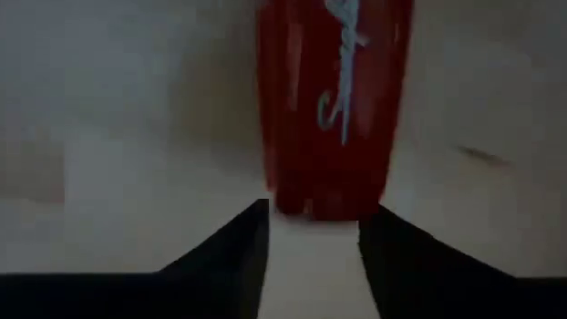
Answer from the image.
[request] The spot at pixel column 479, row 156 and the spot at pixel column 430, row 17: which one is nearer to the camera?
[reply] spot at pixel column 430, row 17
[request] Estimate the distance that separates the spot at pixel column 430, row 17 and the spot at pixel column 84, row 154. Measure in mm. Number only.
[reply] 158
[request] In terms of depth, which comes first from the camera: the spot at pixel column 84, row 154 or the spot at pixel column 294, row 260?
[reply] spot at pixel column 84, row 154
